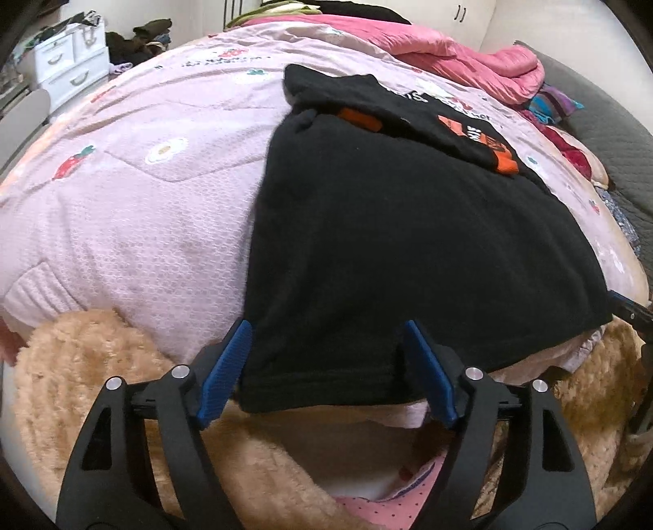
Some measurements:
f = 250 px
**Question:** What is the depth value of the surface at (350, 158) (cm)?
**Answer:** 17.0

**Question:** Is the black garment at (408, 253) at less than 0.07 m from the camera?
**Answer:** nope

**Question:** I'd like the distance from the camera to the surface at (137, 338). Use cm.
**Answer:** 10.9

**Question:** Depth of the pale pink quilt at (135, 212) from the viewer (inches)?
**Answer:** 5.2

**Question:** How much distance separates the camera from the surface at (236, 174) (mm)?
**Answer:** 161

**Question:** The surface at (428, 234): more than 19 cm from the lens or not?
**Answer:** nope

